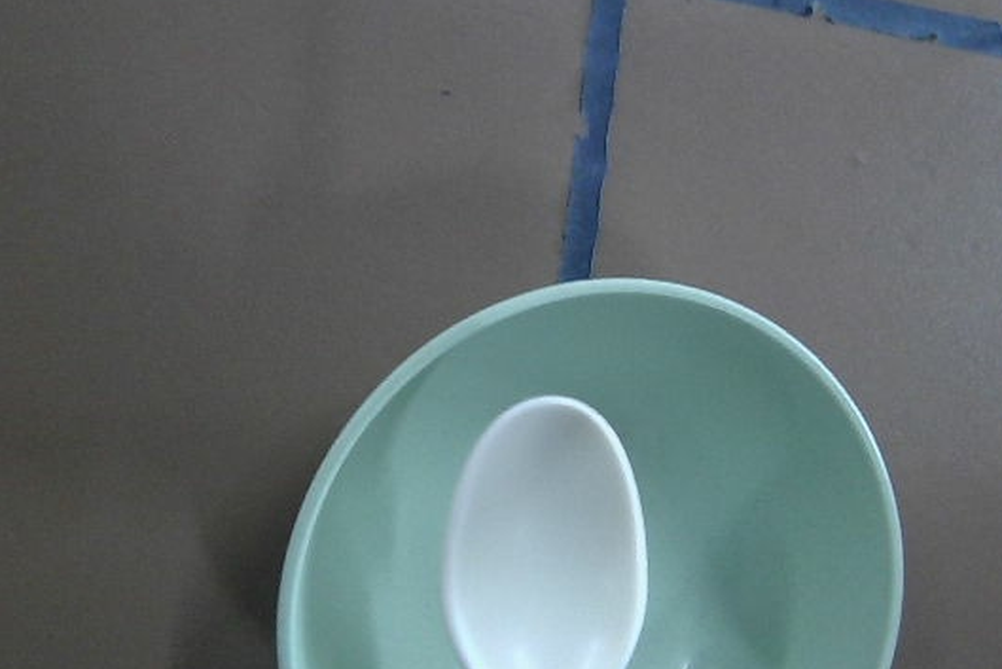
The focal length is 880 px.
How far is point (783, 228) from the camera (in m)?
0.25
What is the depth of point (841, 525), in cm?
20.5
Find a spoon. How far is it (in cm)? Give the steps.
Location: (544, 590)
Edges: (444, 604), (644, 604)
Size in pixels = 644 - 444 = 200 px
Actual size ≈ 3.6 cm
Depth = focal length * actual size / size in pixels = 880 * 3.6 / 200 = 15.8 cm
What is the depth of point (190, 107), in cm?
21.0
